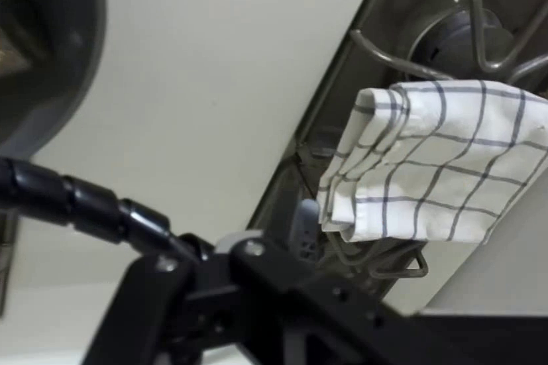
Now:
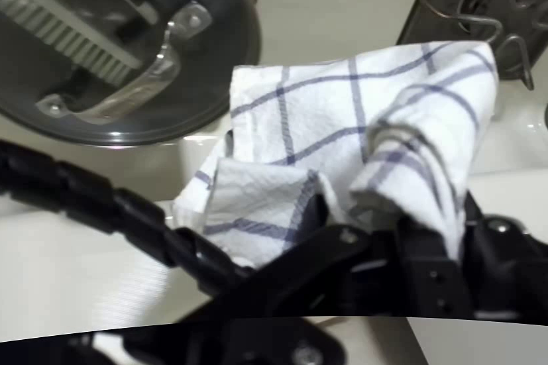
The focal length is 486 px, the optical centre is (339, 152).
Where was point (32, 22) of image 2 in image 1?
out of view
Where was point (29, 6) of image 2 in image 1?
out of view
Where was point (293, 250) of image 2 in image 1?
on the gripper
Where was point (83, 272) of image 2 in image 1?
out of view
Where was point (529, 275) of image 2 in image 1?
on the gripper
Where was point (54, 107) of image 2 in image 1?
out of view
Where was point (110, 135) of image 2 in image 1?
out of view
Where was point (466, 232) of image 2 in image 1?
on the gripper
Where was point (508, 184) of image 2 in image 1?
out of view
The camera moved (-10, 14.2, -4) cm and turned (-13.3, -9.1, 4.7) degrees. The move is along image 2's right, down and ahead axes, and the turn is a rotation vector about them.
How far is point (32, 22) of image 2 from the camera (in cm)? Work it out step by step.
In image 1: out of view, so can't triangulate
Depth by eye ≈ 28.5 cm
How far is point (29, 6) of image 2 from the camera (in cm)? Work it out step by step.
In image 1: out of view, so can't triangulate
Depth by eye ≈ 27.1 cm
